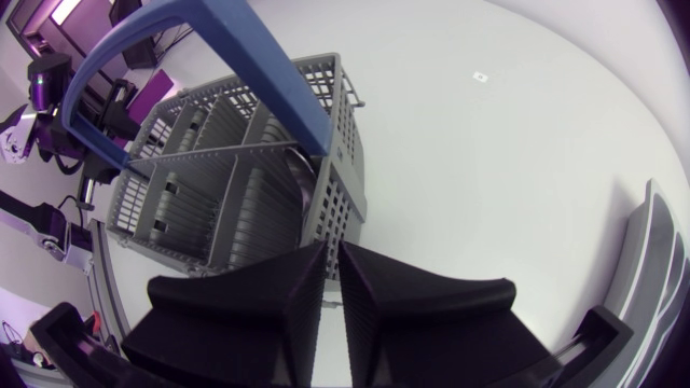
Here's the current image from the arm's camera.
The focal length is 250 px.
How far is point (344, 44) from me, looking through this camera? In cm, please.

I'd estimate 34.3 centimetres.

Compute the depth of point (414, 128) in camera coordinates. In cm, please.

Somewhere near 24.4 centimetres.

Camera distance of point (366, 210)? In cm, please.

I'd estimate 20.5 centimetres.

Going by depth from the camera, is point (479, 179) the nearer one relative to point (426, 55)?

yes

